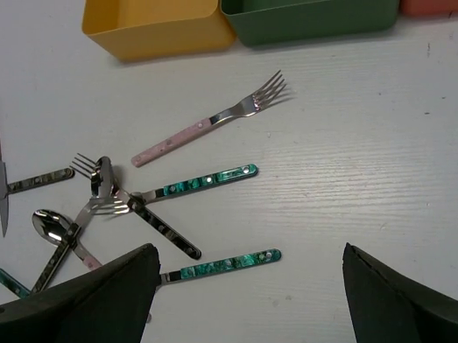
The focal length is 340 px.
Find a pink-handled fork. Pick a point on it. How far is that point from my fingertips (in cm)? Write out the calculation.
Where the fingertips would meet: at (250, 252), depth: about 14.9 cm
Pink-handled fork: at (204, 129), depth: about 40.7 cm
Forward = object depth - fingertip depth = 40.7 - 14.9 = 25.8 cm
Right of the fingertips: about -6.5 cm
Down from the fingertips: about -11.7 cm
Distance = sqrt(forward^2 + right^2 + down^2) = sqrt(25.8^2 + (-6.5)^2 + (-11.7)^2) = 29.1 cm
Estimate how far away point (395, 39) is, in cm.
36.2
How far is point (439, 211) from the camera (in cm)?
32.9
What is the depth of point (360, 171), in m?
0.355
